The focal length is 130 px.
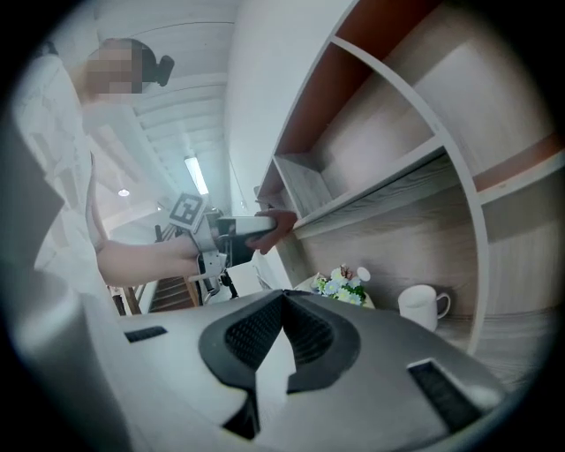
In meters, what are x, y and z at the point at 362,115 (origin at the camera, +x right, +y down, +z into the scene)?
(0.179, -0.240, 0.223)

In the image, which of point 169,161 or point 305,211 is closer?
point 305,211

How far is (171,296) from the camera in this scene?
2.07m

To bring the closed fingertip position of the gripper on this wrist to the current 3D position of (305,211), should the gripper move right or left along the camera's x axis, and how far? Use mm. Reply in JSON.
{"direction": "right", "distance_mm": 69}

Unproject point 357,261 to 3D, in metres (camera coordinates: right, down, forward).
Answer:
(0.236, 0.123, 0.376)

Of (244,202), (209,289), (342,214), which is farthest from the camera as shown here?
(209,289)

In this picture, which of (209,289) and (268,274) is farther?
(209,289)

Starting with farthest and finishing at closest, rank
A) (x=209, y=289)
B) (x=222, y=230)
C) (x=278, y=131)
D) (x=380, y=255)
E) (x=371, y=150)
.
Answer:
(x=209, y=289), (x=278, y=131), (x=380, y=255), (x=371, y=150), (x=222, y=230)

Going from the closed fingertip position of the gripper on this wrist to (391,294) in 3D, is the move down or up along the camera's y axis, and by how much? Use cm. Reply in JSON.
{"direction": "down", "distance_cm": 14.7}

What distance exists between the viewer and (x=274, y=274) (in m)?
1.50

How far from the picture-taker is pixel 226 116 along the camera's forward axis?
137.1 centimetres

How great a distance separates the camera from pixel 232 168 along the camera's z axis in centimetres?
183.5

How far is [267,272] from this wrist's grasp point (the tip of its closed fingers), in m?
1.78

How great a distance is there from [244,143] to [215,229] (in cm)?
110.8

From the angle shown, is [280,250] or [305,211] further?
[280,250]

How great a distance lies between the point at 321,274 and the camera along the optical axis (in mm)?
579

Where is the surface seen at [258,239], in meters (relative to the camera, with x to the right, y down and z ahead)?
(-0.042, 0.030, 0.228)

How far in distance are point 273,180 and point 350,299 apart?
482mm

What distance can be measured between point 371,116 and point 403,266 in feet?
1.14

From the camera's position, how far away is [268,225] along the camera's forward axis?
0.24 m

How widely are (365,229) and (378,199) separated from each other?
9.6 cm

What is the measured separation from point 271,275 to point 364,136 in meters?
1.70

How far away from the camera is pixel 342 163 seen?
1.068ft

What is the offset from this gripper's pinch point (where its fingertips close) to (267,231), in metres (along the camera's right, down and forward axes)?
(-0.021, -0.036, 0.133)

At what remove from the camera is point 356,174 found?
0.983ft

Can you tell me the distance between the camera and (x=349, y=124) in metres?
0.26

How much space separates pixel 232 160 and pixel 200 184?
1.04 metres
